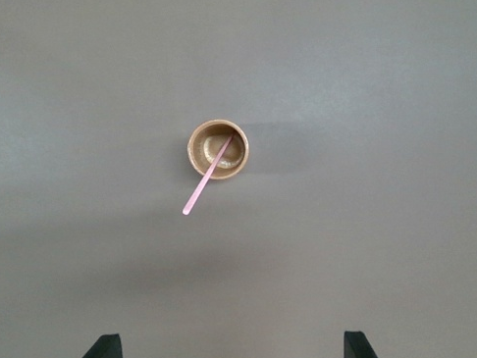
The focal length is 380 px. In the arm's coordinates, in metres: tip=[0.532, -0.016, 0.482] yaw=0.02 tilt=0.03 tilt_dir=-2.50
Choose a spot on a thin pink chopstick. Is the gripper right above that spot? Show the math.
Thin pink chopstick: pixel (218, 158)
Spot straight below the gripper: (255, 199)
Error right in the picture ≈ -0.053 m
Error up in the picture ≈ 0.071 m
Picture right, in the arm's axes = (cos(yaw), sin(yaw)) = (cos(0.02), sin(0.02)) = (1.000, 0.020)
Picture up, in the arm's axes = (-sin(yaw), cos(yaw)) = (-0.020, 1.000)
Move = error right × picture right + error up × picture up = -0.053 × (1.000, 0.020) + 0.071 × (-0.020, 1.000) = (-0.054, 0.070) m
Goal = tip + move = (0.532, -0.016) + (-0.054, 0.070) = (0.478, 0.054) m
Distance to move = √((-0.054)² + 0.070²) = 0.088 m
Lined up (within 0.02 m)? 0.088 ≥ 0.02, so no
